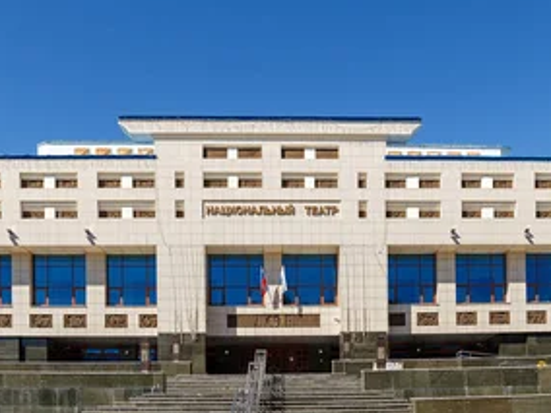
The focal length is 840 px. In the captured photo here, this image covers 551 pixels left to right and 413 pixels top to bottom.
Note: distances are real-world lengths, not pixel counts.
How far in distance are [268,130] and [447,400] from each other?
907 inches

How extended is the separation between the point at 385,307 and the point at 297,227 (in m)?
5.66

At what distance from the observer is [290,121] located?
40587mm

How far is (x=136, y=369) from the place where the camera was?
29226mm

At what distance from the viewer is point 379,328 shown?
39873mm

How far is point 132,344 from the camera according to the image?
41.2m

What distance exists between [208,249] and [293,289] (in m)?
4.66

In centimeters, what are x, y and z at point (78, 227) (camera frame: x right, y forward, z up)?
(-938, 3968, -102)

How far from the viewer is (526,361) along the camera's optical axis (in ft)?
111

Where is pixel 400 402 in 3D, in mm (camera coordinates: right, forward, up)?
(3519, 23491, -5516)

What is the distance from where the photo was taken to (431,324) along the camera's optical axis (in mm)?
41293

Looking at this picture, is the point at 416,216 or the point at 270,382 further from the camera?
the point at 416,216

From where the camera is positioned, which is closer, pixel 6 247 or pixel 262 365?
pixel 262 365

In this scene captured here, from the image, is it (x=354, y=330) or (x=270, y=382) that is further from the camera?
(x=354, y=330)

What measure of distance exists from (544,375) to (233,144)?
20333mm

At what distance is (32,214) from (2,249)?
2178 mm

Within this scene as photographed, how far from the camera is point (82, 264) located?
41.2 meters

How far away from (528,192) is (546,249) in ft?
9.81

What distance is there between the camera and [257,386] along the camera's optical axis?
2227cm

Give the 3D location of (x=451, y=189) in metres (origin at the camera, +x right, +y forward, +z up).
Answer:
(8.62, 41.30, 0.85)

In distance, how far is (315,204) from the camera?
40.0 metres
